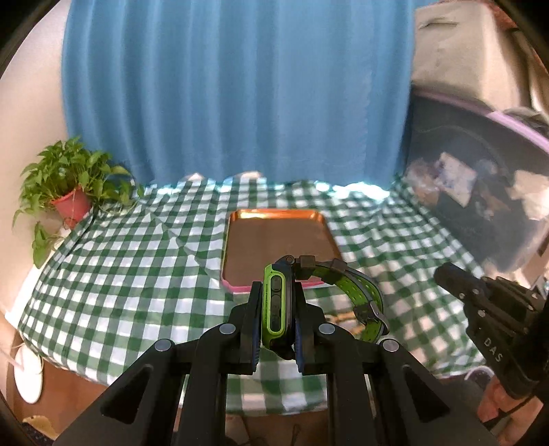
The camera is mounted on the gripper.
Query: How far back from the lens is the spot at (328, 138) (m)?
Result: The depth is 0.597 m.
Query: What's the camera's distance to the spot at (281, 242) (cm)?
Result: 49.8 cm from the camera.
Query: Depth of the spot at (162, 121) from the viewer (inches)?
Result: Estimated at 20.6 in.
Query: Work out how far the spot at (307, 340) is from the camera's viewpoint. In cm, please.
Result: Its depth is about 6.8 cm.
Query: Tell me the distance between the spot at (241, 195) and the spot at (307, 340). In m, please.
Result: Estimated: 0.623 m.
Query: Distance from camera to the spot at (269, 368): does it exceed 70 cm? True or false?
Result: false
